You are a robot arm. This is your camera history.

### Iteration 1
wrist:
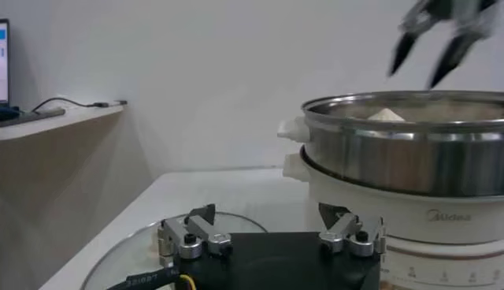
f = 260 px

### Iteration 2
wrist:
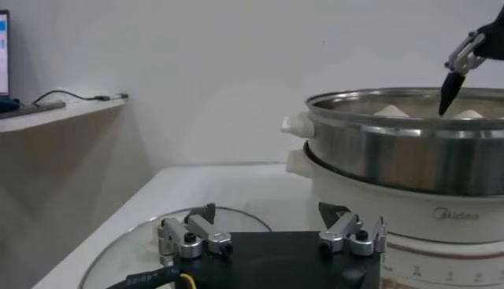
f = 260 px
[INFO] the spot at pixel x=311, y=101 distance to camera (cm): 40.7
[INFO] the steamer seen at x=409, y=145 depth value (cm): 24.1
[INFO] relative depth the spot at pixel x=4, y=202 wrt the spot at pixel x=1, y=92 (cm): 15.4
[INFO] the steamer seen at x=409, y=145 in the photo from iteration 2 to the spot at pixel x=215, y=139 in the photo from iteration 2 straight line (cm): 56.7
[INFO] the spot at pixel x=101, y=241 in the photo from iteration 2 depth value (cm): 44.3
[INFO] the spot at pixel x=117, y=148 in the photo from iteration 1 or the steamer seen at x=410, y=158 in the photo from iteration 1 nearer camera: steamer seen at x=410, y=158 in the photo from iteration 1
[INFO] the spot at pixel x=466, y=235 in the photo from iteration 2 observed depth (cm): 25.3
